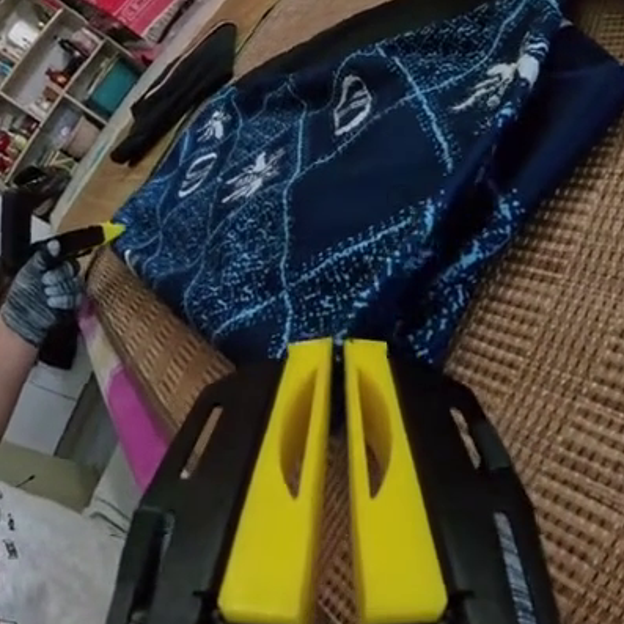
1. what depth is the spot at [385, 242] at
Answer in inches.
9.0 inches
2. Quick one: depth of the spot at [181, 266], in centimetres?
40.5 centimetres
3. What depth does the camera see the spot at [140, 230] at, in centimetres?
55.3 centimetres
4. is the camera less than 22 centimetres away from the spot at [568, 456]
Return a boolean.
true
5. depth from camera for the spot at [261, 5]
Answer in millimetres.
900 millimetres
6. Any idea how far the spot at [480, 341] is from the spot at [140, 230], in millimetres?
484 millimetres
